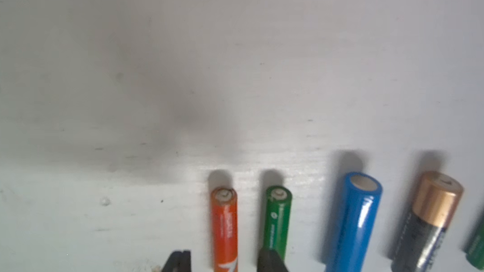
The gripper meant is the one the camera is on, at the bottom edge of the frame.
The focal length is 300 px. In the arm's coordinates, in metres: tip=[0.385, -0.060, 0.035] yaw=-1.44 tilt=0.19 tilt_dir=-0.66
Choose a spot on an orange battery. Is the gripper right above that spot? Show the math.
Orange battery: at (225, 238)
Going straight down, the gripper lands at: (222, 224)
Offset right in the picture ≈ 0.001 m
Offset up in the picture ≈ -0.007 m
Picture right, in the arm's axes = (cos(yaw), sin(yaw)) = (cos(-1.44), sin(-1.44)) = (0.130, -0.991)
Picture up, in the arm's axes = (-sin(yaw), cos(yaw)) = (0.991, 0.130)
Move = offset right · picture right + offset up · picture up = 0.001 · (0.130, -0.991) + (-0.007) · (0.991, 0.130) = (-0.007, -0.002) m
New position = tip + move = (0.385, -0.060) + (-0.007, -0.002) = (0.378, -0.062) m
Distance to move = √((-0.007)² + (-0.002)²) = 0.007 m
Lined up (within 0.02 m)? 0.007 < 0.02, so yes
